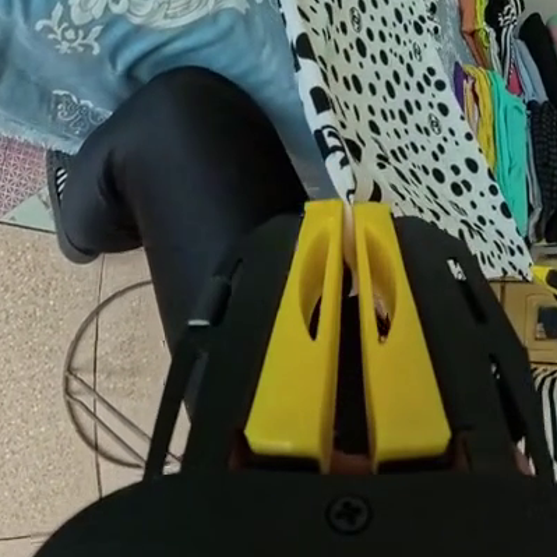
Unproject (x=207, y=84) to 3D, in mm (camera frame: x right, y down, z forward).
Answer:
(-71, -176, 333)

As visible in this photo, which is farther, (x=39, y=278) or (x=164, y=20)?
(x=39, y=278)

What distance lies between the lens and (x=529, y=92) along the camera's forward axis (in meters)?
1.251

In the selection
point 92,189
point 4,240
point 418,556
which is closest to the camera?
point 418,556

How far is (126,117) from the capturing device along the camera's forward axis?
1.115 feet

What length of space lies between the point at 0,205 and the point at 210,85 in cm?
62.3

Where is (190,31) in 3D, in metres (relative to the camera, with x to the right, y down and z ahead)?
(-0.089, -0.220, 0.311)

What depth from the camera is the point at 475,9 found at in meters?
0.885

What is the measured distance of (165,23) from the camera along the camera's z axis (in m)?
0.294

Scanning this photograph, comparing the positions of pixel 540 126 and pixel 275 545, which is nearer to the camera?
pixel 275 545

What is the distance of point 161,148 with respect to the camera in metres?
0.327

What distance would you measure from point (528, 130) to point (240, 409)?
1.494 m

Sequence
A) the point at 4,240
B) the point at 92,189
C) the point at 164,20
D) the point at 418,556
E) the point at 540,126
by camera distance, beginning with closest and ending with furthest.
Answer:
the point at 418,556 → the point at 164,20 → the point at 92,189 → the point at 4,240 → the point at 540,126

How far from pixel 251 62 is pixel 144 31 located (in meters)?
0.119

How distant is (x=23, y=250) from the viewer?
738 millimetres

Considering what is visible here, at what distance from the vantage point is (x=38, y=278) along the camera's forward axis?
0.767m

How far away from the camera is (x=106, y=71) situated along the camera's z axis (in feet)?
1.070

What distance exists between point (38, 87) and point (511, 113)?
1063mm

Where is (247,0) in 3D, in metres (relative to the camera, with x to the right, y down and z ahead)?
(-0.044, -0.292, 0.351)

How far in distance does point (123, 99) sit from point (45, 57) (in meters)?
0.104

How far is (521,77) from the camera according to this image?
124.9cm

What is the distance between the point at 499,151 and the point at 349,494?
988 millimetres

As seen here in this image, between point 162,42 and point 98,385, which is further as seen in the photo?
point 98,385
